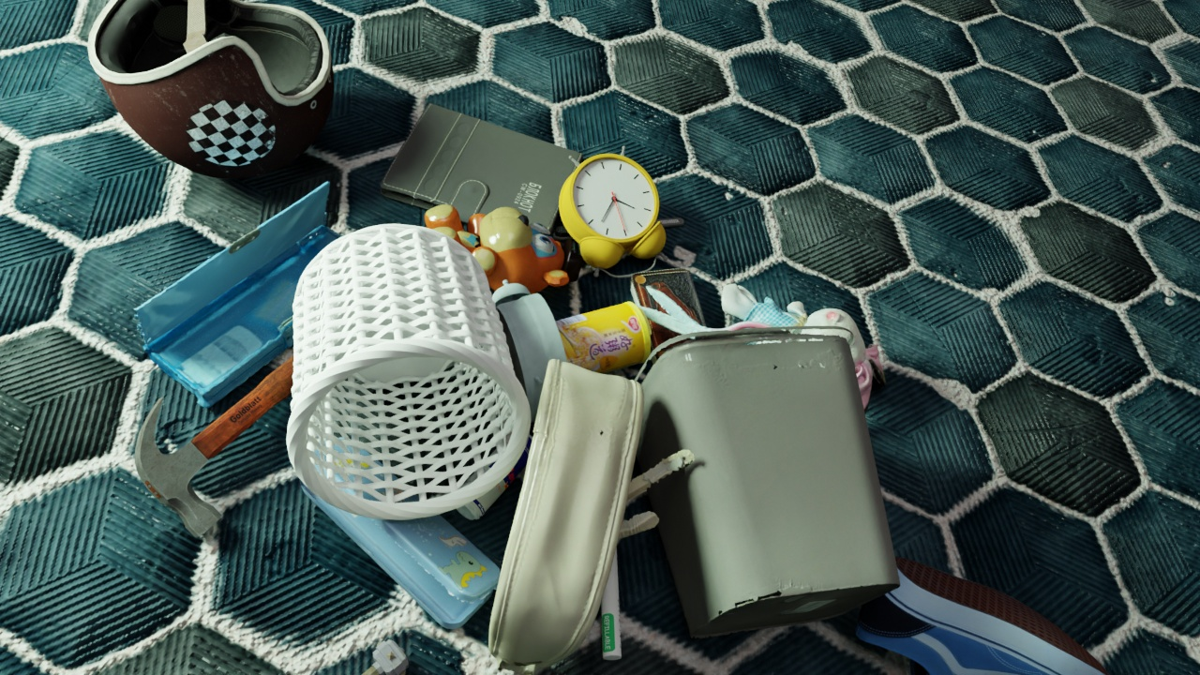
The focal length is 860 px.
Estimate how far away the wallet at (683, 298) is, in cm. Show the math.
Edge pixels: (647, 271), (675, 336)
True size ≈ 7.9 cm
Apparent size = √((675 - 647)² + (336 - 271)²) = 71 px
Distance = focal length × true size / apparent size = 860 × 7.9 / 71 = 95.7 cm
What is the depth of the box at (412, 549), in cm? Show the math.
Edge pixels: (302, 485), (449, 629)
True size ≈ 18.1 cm
Apparent size = √((449 - 302)² + (629 - 485)²) = 206 px
Distance = focal length × true size / apparent size = 860 × 18.1 / 206 = 75.6 cm
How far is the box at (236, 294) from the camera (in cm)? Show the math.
Edge pixels: (152, 360), (336, 233)
True size ≈ 22.1 cm
Apparent size = √((336 - 152)² + (360 - 233)²) = 224 px
Distance = focal length × true size / apparent size = 860 × 22.1 / 224 = 84.8 cm
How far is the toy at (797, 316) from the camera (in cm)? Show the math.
Edge pixels: (727, 284), (884, 382)
True size ≈ 20.0 cm
Apparent size = √((884 - 727)² + (382 - 284)²) = 185 px
Distance = focal length × true size / apparent size = 860 × 20.0 / 185 = 93.0 cm
